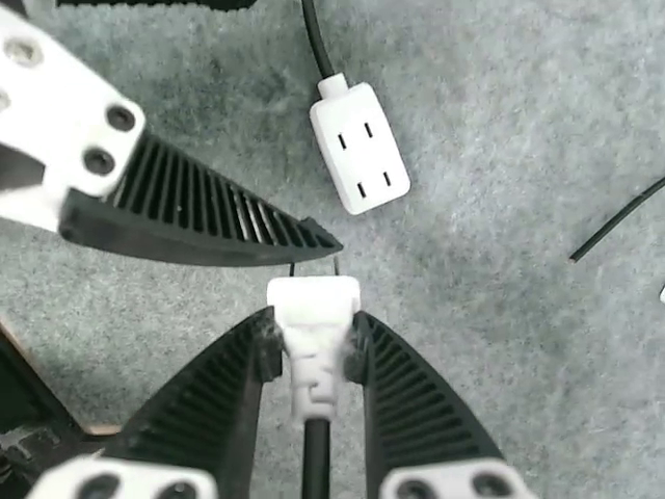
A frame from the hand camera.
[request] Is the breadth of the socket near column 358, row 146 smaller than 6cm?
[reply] yes
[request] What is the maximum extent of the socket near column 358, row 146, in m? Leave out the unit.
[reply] 0.057
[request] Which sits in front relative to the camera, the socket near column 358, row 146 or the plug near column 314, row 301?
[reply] plug
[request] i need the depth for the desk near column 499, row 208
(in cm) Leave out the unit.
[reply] 22.7
